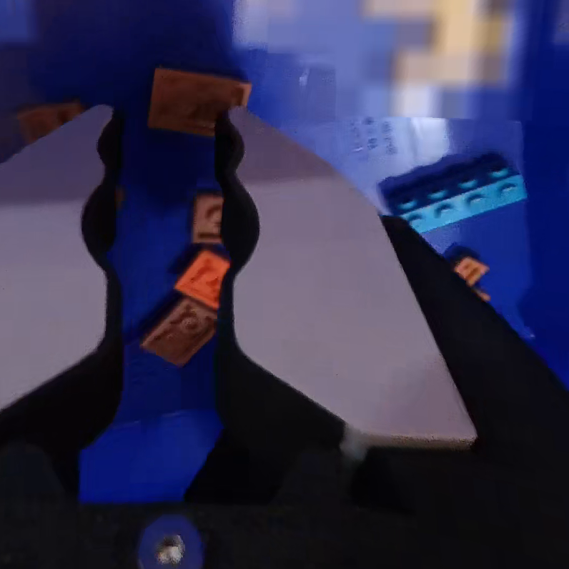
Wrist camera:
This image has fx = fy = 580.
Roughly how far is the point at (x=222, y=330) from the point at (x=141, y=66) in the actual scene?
Just about 8.4 cm.
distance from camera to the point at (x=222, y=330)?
It's roughly 8.0 cm from the lens.
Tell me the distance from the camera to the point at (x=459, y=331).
Approximately 8.5 cm.
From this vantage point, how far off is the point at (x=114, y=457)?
I'd say 21.0 cm.
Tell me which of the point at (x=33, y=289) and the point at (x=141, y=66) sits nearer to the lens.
The point at (x=33, y=289) is closer.
